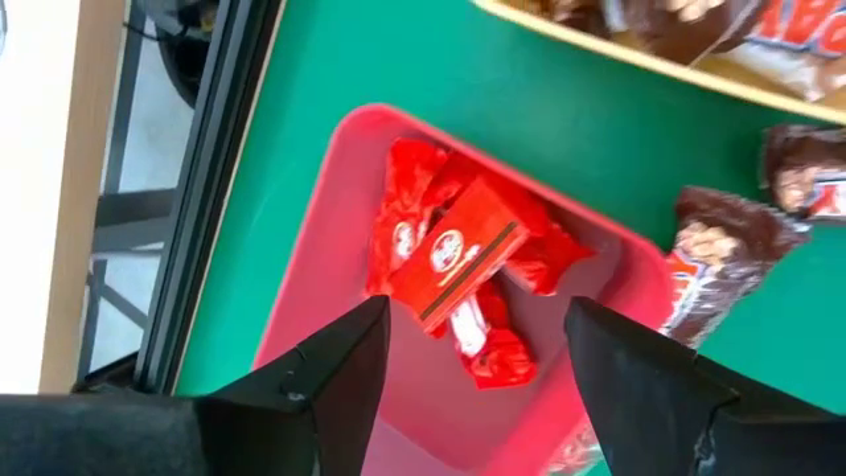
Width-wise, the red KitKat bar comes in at 31mm.
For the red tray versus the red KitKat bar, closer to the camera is the red KitKat bar.
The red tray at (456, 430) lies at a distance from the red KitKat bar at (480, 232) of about 131mm.
